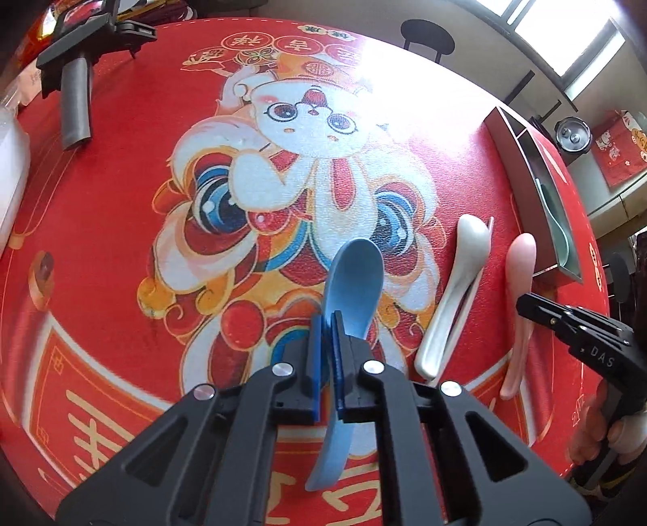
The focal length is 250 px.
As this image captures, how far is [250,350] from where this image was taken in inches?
4.85

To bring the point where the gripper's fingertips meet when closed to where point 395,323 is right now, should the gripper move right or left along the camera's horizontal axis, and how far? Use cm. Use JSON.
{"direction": "right", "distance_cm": 4.5}

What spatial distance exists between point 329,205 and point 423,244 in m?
0.075

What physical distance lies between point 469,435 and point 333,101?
0.263 m

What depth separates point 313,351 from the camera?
94 mm

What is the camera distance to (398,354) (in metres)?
0.141

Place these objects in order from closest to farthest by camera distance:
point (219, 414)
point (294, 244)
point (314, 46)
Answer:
point (219, 414) → point (294, 244) → point (314, 46)

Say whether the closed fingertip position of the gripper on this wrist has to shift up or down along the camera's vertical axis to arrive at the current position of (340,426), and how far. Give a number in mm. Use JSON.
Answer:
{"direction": "down", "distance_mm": 48}

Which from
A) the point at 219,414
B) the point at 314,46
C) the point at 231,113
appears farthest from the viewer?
the point at 314,46

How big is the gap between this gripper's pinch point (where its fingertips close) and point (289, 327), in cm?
1.9

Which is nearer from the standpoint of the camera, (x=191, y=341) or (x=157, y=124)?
(x=191, y=341)

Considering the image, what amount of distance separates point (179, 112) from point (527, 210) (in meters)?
0.377

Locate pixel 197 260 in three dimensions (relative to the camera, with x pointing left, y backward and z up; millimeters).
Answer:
(73, -132, 0)

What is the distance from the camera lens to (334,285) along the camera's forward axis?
131 mm

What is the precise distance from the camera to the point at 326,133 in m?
0.190

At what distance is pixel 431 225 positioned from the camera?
0.182m

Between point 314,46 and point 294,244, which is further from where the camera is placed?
point 314,46

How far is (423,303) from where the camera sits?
6.19 inches

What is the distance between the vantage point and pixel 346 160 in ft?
0.602

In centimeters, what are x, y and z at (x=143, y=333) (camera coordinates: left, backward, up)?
(10.2, -11.0, -4.2)

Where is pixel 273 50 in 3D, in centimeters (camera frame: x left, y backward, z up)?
(6.5, -23.1, 26.8)

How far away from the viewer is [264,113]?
0.184 meters

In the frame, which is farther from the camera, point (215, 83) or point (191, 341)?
point (215, 83)

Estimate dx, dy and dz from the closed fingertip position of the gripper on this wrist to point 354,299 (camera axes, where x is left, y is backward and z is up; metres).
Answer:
(-0.018, -0.007, 0.013)

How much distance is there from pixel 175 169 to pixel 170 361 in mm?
128

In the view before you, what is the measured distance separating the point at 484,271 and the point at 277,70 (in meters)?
0.291

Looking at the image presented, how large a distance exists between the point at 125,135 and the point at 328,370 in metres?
0.242
